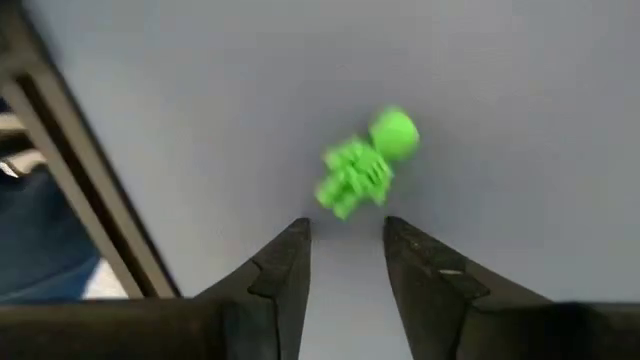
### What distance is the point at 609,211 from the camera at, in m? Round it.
0.10 meters.

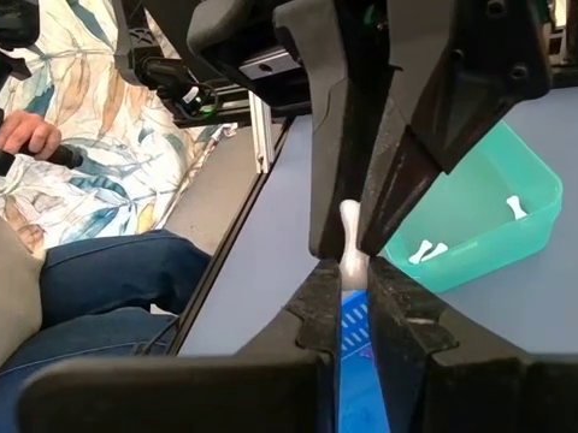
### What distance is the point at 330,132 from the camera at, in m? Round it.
0.11 meters.

